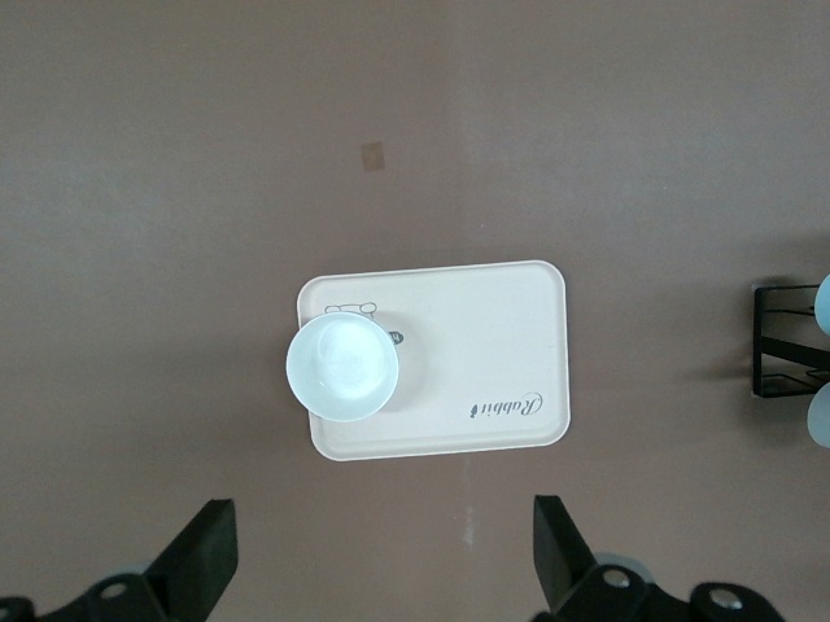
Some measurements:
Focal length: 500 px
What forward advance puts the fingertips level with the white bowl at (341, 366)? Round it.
about 41cm

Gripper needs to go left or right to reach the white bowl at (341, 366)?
left

